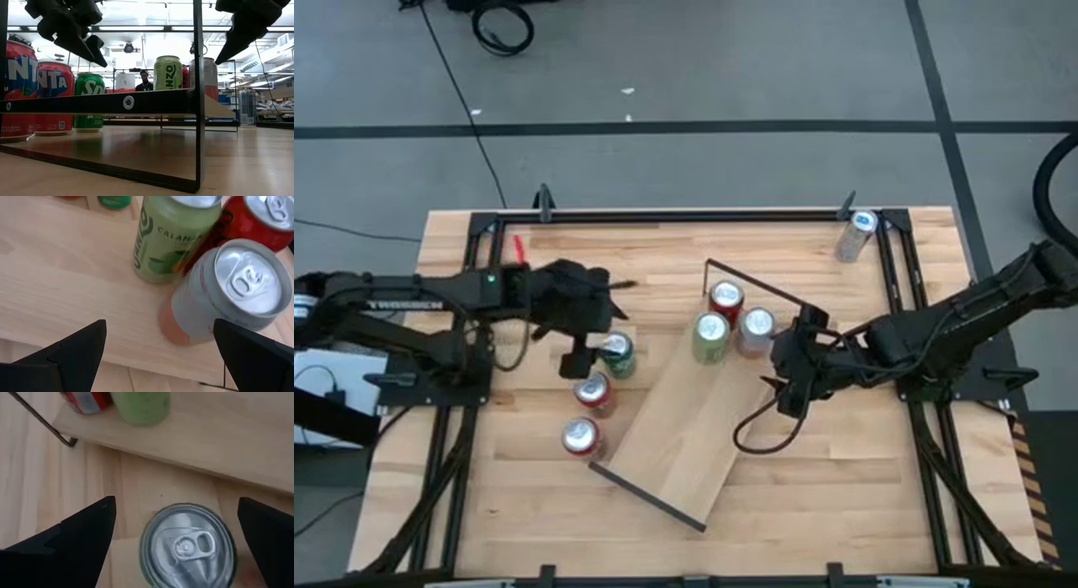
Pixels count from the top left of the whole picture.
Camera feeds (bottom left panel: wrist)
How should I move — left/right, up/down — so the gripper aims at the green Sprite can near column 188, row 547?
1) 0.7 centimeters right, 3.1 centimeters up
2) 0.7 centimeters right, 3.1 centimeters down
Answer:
2) 0.7 centimeters right, 3.1 centimeters down
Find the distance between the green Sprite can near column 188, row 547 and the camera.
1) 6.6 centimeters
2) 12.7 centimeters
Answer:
2) 12.7 centimeters
